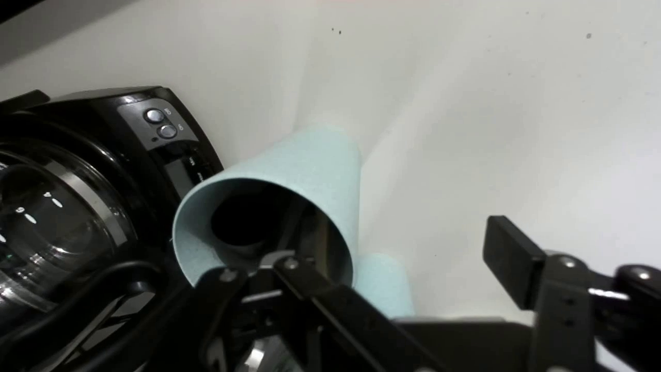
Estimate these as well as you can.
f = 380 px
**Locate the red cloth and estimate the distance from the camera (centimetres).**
No red cloth in view.

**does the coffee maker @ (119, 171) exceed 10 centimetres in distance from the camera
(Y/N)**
Y.

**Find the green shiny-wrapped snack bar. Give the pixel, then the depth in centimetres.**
Can't see any green shiny-wrapped snack bar.

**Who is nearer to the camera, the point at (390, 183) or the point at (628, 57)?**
The point at (628, 57).

